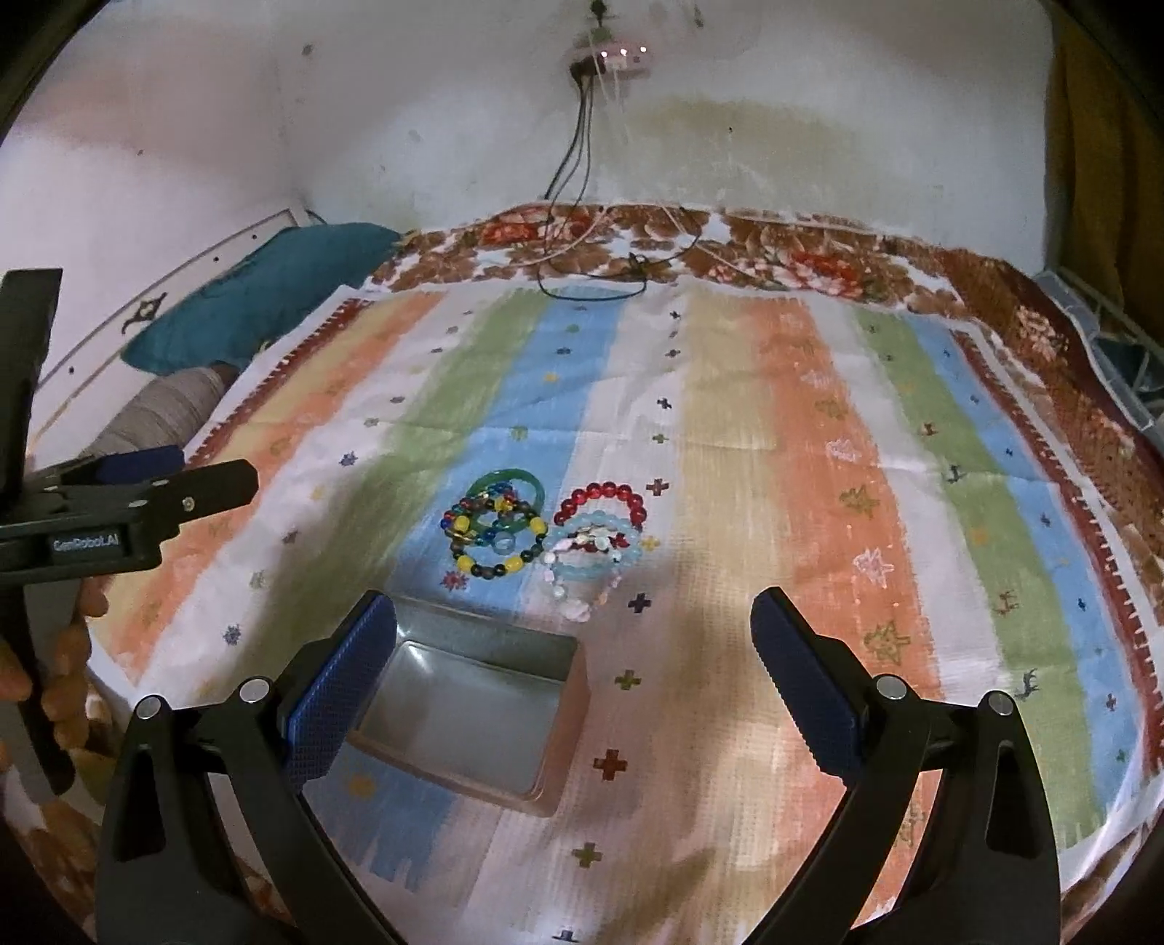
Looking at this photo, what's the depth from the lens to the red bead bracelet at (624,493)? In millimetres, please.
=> 378
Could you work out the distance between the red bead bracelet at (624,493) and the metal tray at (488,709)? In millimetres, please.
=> 207
